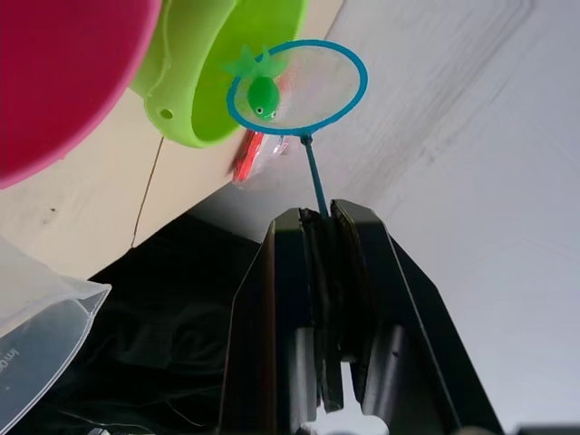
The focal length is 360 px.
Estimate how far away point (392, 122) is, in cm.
69.3
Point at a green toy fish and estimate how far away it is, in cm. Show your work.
Pixel: (263, 91)
Edges: (238, 61), (279, 96)
Span in pixels = sqrt((279 - 238)^2 + (96 - 61)^2) = 54 px
Real span ≈ 2.9 cm
Depth = focal length * real span / span in pixels = 360 * 2.9 / 54 = 19.3 cm
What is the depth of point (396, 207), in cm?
76.0
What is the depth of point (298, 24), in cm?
23.9
